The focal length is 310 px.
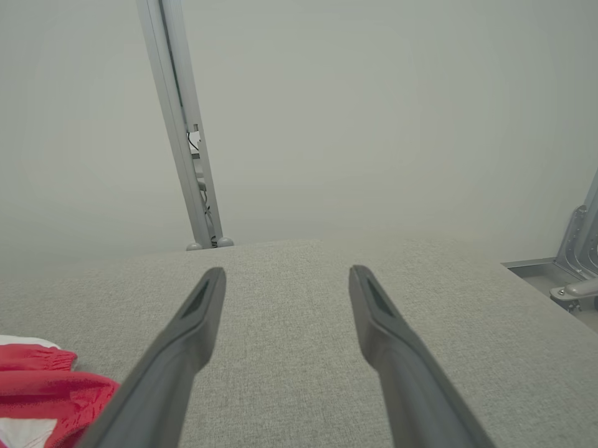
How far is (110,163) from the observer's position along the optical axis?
2.058 feet

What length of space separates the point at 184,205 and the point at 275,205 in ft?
0.684

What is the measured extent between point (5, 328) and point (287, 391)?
287 mm

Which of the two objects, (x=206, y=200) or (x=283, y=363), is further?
(x=206, y=200)

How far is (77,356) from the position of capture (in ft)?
0.778

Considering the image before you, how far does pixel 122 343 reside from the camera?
25.2 centimetres

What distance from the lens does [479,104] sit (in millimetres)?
693

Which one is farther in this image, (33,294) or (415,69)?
(415,69)

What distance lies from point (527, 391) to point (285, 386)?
17.0 centimetres

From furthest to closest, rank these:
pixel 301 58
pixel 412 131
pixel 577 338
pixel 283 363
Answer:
pixel 412 131 > pixel 301 58 > pixel 577 338 > pixel 283 363

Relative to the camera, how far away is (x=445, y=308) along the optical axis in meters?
0.290

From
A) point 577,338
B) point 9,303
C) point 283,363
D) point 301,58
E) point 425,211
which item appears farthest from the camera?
point 425,211

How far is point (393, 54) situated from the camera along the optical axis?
637 mm

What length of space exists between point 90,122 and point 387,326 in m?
0.713

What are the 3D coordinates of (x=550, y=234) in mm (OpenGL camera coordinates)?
(678, -28, -845)

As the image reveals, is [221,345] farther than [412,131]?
No

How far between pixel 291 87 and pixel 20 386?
62.1 centimetres

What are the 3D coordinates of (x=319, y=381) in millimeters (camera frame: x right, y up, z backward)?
(15, -115, -216)

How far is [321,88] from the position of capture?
0.645 metres

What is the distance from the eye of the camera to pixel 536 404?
7.81 inches

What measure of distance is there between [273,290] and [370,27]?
0.558 m

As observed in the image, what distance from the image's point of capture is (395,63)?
644 mm

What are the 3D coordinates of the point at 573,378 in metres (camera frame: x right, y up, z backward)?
(0.201, -0.113, -0.218)
